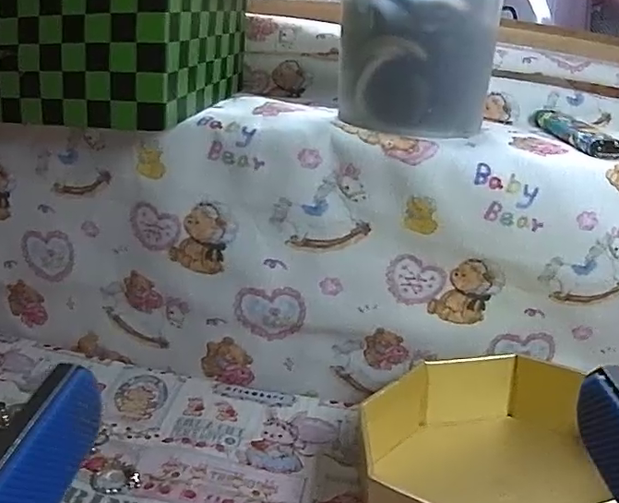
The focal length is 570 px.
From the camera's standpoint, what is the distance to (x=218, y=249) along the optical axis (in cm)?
27.7

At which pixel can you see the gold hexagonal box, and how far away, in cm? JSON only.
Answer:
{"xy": [484, 491], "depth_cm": 22.5}

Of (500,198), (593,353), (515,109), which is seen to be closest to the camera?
(500,198)

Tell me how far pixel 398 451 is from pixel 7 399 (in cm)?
20.4

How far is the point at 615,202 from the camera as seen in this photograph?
0.767 ft

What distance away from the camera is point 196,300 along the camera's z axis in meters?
0.290

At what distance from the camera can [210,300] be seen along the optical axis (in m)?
0.288

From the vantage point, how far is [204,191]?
26.9cm

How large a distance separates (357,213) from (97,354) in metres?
0.179

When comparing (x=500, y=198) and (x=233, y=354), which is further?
(x=233, y=354)

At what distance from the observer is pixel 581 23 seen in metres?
0.403

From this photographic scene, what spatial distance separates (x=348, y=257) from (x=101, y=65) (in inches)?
5.73

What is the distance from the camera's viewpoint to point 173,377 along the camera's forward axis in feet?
0.998

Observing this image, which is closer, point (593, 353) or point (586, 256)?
point (586, 256)

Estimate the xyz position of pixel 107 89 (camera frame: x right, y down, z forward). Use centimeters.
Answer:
(-9.1, -7.1, 23.4)

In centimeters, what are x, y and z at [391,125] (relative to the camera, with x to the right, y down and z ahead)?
(3.9, -6.0, 26.3)

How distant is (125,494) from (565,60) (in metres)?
0.351

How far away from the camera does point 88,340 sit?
0.316 metres
